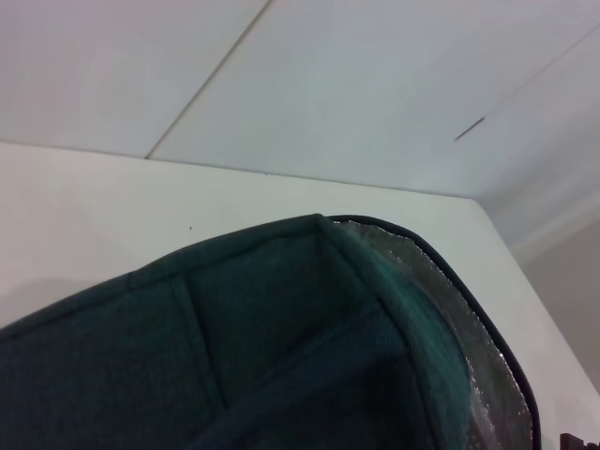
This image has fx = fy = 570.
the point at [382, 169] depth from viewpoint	687 mm
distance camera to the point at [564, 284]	1451 mm
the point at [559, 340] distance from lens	857 mm
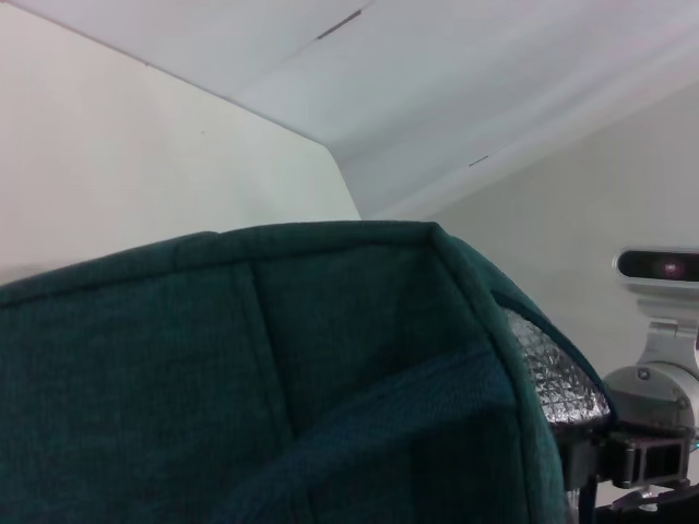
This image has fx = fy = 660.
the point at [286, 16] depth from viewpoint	505 mm
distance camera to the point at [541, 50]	795 mm
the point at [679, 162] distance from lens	1311 mm
